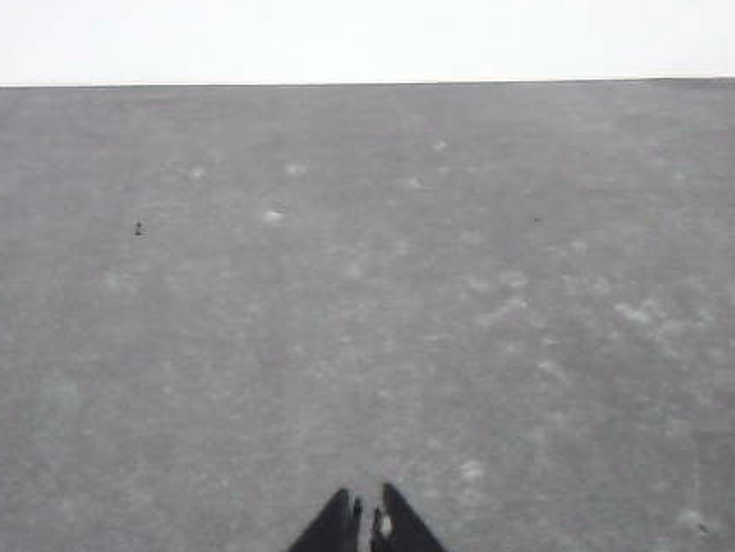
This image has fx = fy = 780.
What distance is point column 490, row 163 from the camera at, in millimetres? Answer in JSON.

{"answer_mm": 562}

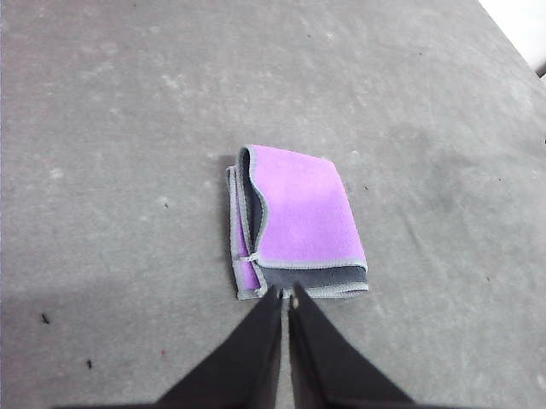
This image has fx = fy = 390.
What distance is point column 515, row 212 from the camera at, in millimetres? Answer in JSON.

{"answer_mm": 527}

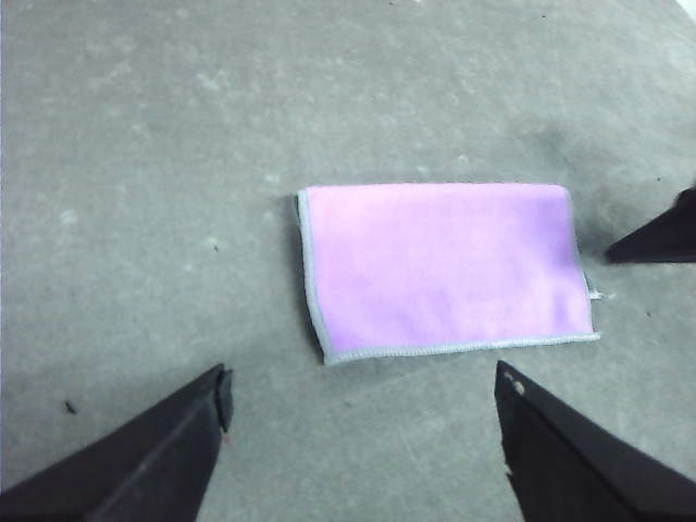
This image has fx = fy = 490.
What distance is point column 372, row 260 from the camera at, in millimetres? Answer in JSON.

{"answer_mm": 333}

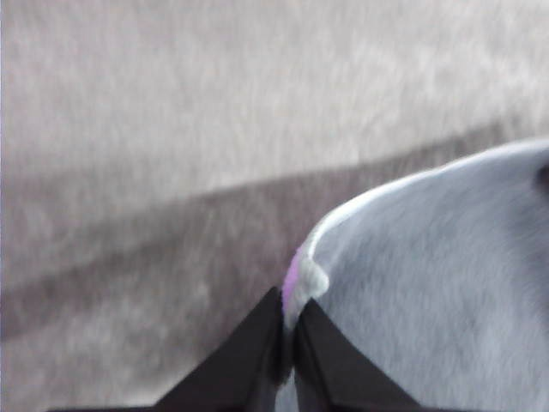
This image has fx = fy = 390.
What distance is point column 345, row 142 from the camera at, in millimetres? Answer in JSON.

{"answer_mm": 172}

